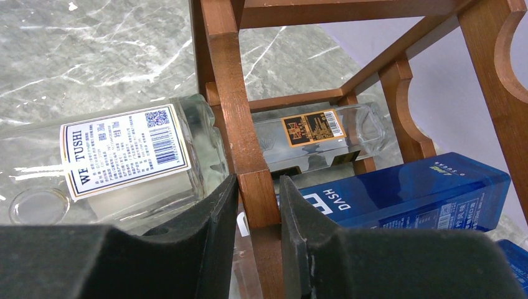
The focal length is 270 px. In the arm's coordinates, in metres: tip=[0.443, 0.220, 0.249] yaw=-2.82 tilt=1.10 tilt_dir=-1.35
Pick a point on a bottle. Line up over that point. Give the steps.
Bottle: pixel (309, 141)
Spot straight below the gripper: (258, 182)
Offset right in the image ≈ 0.086 m
Offset up in the image ≈ 0.064 m
Image right, in the arm's axes = (cos(yaw), sin(yaw)) = (cos(-2.82), sin(-2.82)) = (-0.949, -0.316)
Image up, in the arm's axes = (-sin(yaw), cos(yaw)) = (0.316, -0.949)
Move = offset right × image right + offset up × image up = 0.086 × (-0.949, -0.316) + 0.064 × (0.316, -0.949) = (-0.061, -0.088) m
New position = tip + move = (0.443, 0.220) + (-0.061, -0.088) = (0.382, 0.132) m
Distance to move = √((-0.061)² + (-0.088)²) = 0.107 m
Lined up to begin with (within 0.02 m)? 0.107 ≥ 0.02, so no
